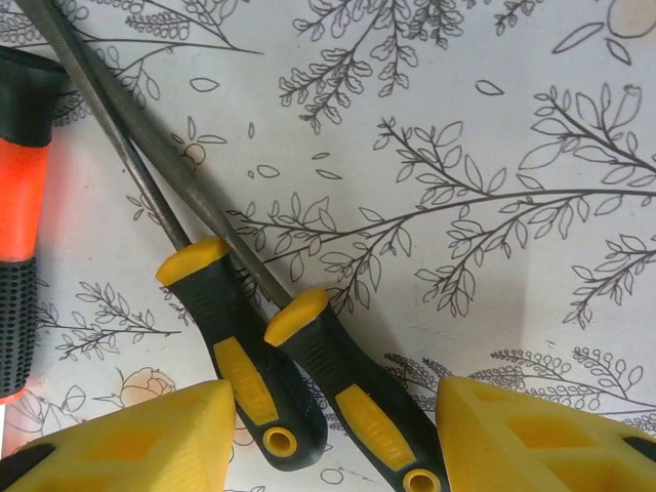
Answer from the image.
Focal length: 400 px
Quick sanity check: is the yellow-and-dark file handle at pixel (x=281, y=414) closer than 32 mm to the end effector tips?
yes
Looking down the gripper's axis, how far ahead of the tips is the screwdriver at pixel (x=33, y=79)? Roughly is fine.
Still 2 cm.
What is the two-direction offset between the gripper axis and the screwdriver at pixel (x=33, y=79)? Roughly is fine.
Go 6 cm to the left and 7 cm up.
